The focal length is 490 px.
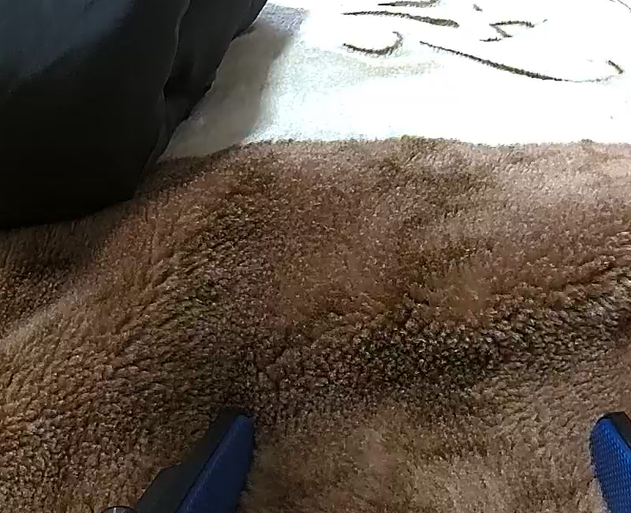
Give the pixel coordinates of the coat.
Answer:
(13, 23)

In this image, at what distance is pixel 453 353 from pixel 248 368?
47 mm

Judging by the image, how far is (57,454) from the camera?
0.101 metres

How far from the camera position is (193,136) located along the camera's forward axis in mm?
174

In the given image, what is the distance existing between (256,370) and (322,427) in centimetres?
2.0

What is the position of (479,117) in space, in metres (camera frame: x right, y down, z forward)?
(0.059, -0.053, 0.169)

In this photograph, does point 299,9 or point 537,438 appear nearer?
point 537,438

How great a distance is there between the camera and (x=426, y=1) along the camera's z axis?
0.867 feet

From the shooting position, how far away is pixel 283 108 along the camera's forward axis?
0.594 ft

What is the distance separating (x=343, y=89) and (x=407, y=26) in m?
0.078

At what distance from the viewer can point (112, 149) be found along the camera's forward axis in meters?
0.138

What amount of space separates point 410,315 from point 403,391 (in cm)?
1.8

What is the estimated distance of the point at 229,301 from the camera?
0.384 ft

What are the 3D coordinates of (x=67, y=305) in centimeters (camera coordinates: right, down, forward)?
(-7.0, 1.2, 12.4)

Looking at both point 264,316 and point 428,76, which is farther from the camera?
point 428,76

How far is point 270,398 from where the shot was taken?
0.108 meters

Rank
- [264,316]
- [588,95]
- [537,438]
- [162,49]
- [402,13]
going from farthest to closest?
[402,13] > [588,95] > [162,49] > [264,316] > [537,438]

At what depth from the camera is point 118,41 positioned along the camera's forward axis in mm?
125
